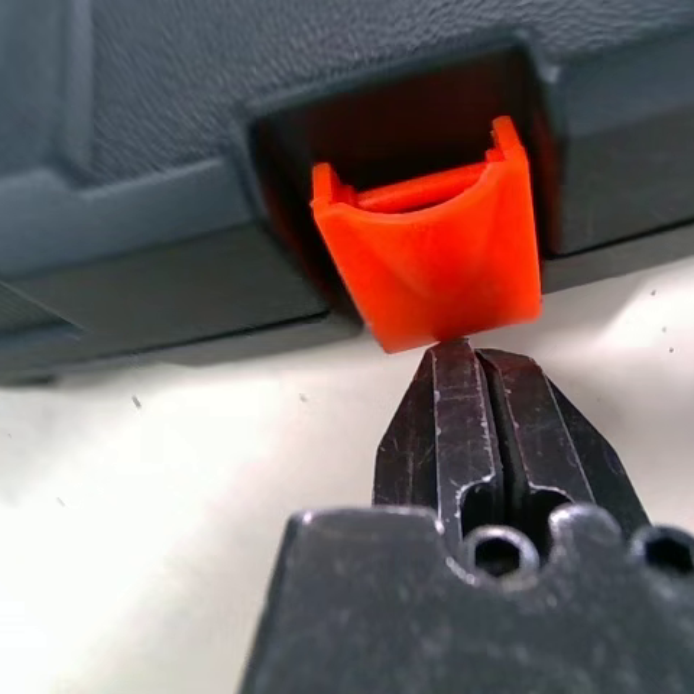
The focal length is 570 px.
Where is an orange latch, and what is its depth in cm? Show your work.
Location: (428, 252)
Edge pixels: (334, 265), (534, 214)
Apparent size = sqrt((534 - 334)^2 + (265 - 214)^2) = 206 px
Actual size: about 2.6 cm
Depth = focal length * actual size / apparent size = 570 * 2.6 / 206 = 7.2 cm
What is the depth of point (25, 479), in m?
0.127
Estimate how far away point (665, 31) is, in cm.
6.2
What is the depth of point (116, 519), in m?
0.122
